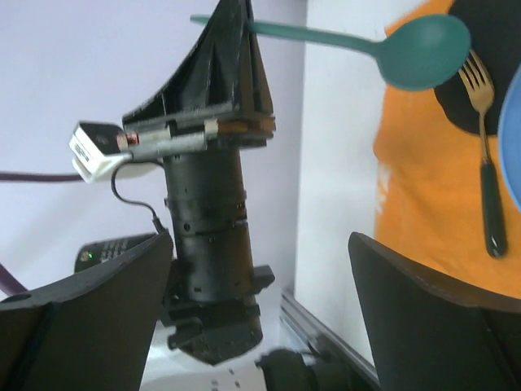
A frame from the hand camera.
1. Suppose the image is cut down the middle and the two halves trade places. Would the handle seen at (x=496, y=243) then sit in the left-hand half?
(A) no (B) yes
(B)
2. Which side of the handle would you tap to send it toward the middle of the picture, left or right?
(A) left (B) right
(B)
